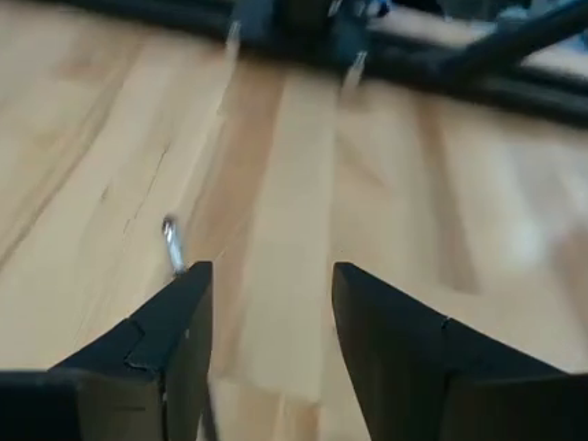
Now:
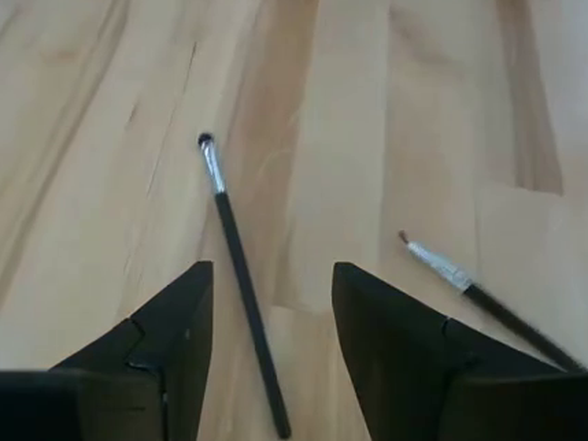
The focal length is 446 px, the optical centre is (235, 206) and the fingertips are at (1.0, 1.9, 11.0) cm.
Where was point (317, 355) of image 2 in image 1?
[262, 425]
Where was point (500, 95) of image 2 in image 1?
[426, 214]
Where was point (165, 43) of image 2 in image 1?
[140, 140]
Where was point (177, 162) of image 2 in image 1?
[140, 241]
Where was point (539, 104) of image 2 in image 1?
[457, 225]
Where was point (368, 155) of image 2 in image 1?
[314, 250]
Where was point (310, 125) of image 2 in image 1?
[264, 222]
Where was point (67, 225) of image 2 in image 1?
[28, 286]
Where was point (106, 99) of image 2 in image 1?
[80, 180]
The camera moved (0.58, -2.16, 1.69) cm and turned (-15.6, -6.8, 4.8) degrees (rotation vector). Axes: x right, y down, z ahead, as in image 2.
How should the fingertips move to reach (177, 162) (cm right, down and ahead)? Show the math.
In image 1: (140, 241)
Lens distortion: small
Without the rotation = (140, 241) rotated by (15.6, 6.8, -4.8) degrees = (192, 125)
Disparity in y = 125 - 162 = -37 px
Pixels from centre = 125 - 206 = -81 px
Depth = (focal length × move down - pixels from centre × move ahead) / disparity = (446 × (-2.16) - (-81) × 1.69) / (-37) = (-963.36 - (-136.89)) / (-37) = -826.47 / (-37) = 22.3 cm
Right of the camera = (x - centre x) × depth / focal length = (177 - 235) × 22.3 / 446 = -2.9 cm
Down from the camera = (y - centre y) × depth / focal length = (162 - 206) × 22.3 / 446 = -2.2 cm
Offset = (right, down, depth) - fingertips = (-2.9, -2.2, 22.3) - (1.0, 1.9, 11.0) = (-3.9, -4.1, 11.3) cm
Between the fingers? no
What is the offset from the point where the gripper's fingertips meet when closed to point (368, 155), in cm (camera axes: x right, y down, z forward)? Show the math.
In image 1: (314, 250)
Lens distortion: small
Without the rotation = (314, 250) rotated by (15.6, 6.8, -4.8) degrees = (370, 118)
Disparity in y = 118 - 155 = -37 px
Pixels from centre = 118 - 206 = -88 px
Depth = (focal length × move down - pixels from centre × move ahead) / disparity = (446 × (-2.16) - (-88) × 1.69) / (-37) = (-963.36 - (-148.72)) / (-37) = -814.64 / (-37) = 22.0 cm
Right of the camera = (x - centre x) × depth / focal length = (368 - 235) × 22.0 / 446 = 6.6 cm
Down from the camera = (y - centre y) × depth / focal length = (155 - 206) × 22.0 / 446 = -2.5 cm
Offset = (right, down, depth) - fingertips = (6.6, -2.5, 22.0) - (1.0, 1.9, 11.0) = (5.6, -4.4, 11.0) cm
Between the fingers? no
